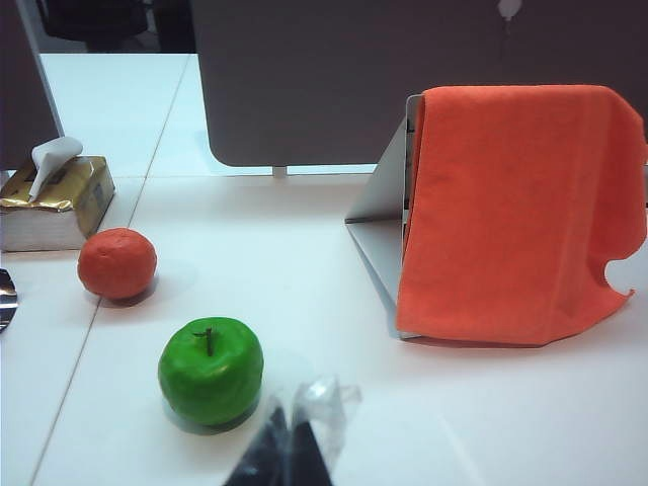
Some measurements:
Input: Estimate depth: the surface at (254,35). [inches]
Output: 23.5 in from the camera.
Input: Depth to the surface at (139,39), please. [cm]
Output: 342.8 cm or so.
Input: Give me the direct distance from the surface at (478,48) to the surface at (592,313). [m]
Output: Estimated: 0.385 m.
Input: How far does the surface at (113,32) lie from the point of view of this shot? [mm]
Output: 3018 mm, roughly.
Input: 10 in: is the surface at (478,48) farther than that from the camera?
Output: yes
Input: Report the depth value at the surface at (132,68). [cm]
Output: Looks like 114.8 cm.
